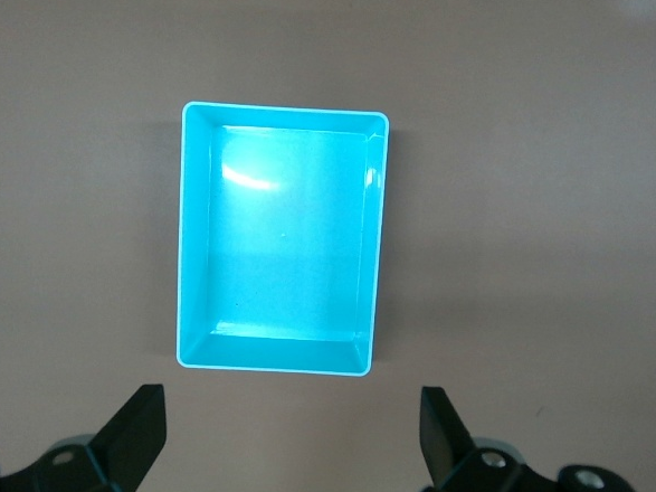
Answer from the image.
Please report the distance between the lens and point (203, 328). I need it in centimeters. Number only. 60.9
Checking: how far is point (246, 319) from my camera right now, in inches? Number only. 24.7
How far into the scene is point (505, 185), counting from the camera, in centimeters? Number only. 62.3
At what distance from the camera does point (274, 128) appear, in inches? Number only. 23.6
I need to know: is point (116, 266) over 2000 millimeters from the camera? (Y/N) N
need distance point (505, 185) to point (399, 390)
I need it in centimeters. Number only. 33.9
